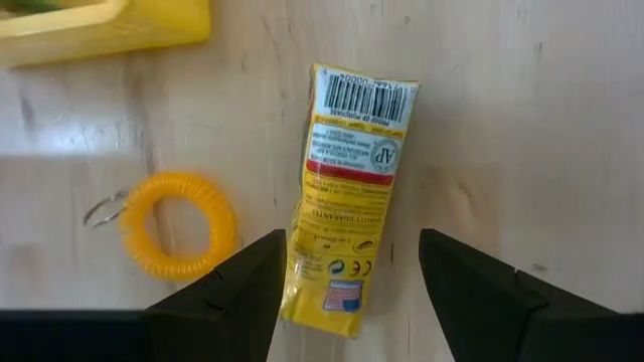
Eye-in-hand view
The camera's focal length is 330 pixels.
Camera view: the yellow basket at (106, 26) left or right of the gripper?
Confirmed: left.
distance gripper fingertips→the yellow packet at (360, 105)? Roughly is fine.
Estimated at 4 centimeters.
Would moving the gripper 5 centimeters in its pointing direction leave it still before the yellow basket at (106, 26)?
no
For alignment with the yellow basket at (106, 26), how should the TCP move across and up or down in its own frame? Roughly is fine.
Move 8 centimeters to the left and 7 centimeters up.
